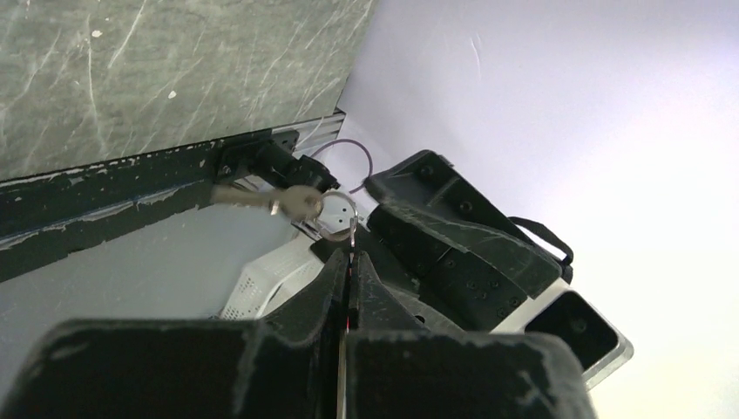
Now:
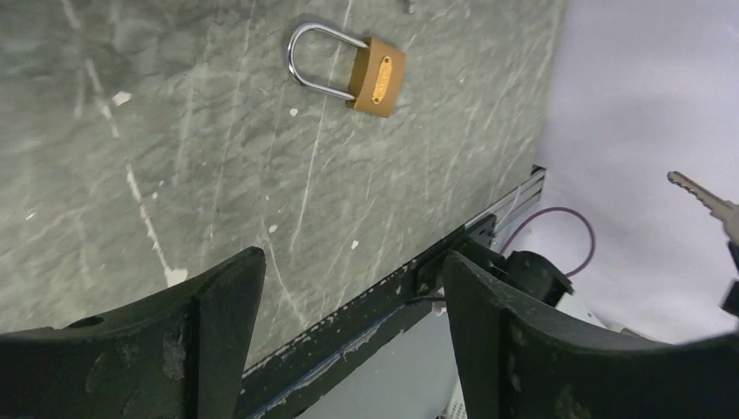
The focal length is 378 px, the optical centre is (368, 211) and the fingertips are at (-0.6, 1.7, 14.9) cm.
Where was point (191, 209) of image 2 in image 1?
out of view
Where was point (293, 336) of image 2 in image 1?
[89, 161]
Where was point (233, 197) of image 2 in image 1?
out of view
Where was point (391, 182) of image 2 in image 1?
[218, 52]
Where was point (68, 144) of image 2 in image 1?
out of view
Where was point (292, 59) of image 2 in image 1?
out of view
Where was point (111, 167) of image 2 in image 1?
out of view
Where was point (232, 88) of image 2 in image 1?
out of view
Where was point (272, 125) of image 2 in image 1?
out of view
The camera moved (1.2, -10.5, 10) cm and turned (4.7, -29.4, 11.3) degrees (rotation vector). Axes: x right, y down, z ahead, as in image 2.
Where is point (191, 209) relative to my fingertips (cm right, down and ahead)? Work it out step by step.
In image 1: out of view, so can't triangulate
Estimated depth: about 25.4 cm
Right of the camera = (x - centre x) * depth / focal length = (191 - 368) * 25.4 / 378 = -11.9 cm
Down from the camera = (y - centre y) * depth / focal length = (209 - 211) * 25.4 / 378 = -0.1 cm
From the fingertips = (right, down, depth) - fingertips = (-11.9, -0.1, 25.4) - (-0.6, 1.7, 14.9) = (-11.3, -1.8, 10.5) cm
Between the fingers? no
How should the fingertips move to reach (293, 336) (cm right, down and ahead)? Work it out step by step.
In image 1: (89, 161)
Lens distortion: small
Without the rotation = (89, 161) rotated by (-4.7, 29.4, -11.3) degrees = (320, 227)
Shift in y = 227 - 336 = -109 px
Pixels from centre = 227 - 211 = 16 px
Depth = (focal length * move down - pixels from centre * move ahead) / shift = (378 * (-10.5) - 16 * 10) / (-109) = (-3969 - 160) / (-109) = -4129 / (-109) = 37.9 cm
Right of the camera = (x - centre x) * depth / focal length = (293 - 368) * 37.9 / 378 = -7.5 cm
Down from the camera = (y - centre y) * depth / focal length = (336 - 211) * 37.9 / 378 = 12.5 cm
From the fingertips = (right, down, depth) - fingertips = (-7.5, 12.5, 37.9) - (-0.6, 1.7, 14.9) = (-6.9, 10.8, 23.0) cm
Between the fingers? no
